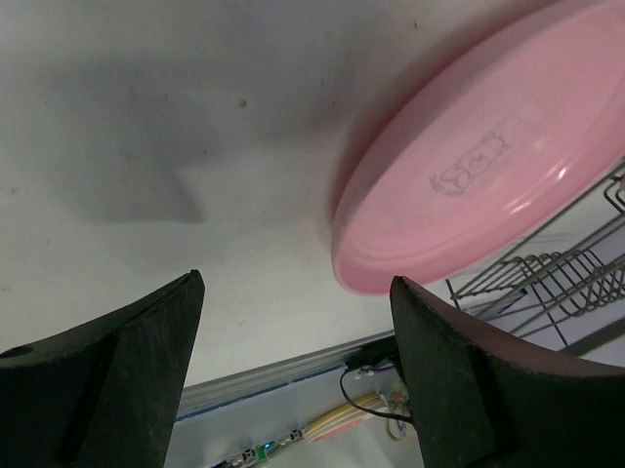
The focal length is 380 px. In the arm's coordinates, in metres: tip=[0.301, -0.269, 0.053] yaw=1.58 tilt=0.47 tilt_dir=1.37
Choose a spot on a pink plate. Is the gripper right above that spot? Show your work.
Pink plate: pixel (518, 127)
Spot straight below the gripper: (256, 204)
Offset right in the picture ≈ 0.149 m
Offset up in the picture ≈ -0.005 m (as if seen from straight overhead; perspective puts the point's pixel above the landing spot)
Picture right, in the arm's axes = (cos(yaw), sin(yaw)) = (cos(1.58), sin(1.58)) = (-0.009, 1.000)
Picture up, in the arm's axes = (-sin(yaw), cos(yaw)) = (-1.000, -0.009)
Move = offset right × picture right + offset up × picture up = 0.149 × (-0.009, 1.000) + (-0.005) × (-1.000, -0.009) = (0.004, 0.149) m
New position = tip + move = (0.301, -0.269) + (0.004, 0.149) = (0.305, -0.120) m
Distance to move = √(0.004² + 0.149²) = 0.149 m
Lined up (within 0.02 m)? 0.149 ≥ 0.02, so no
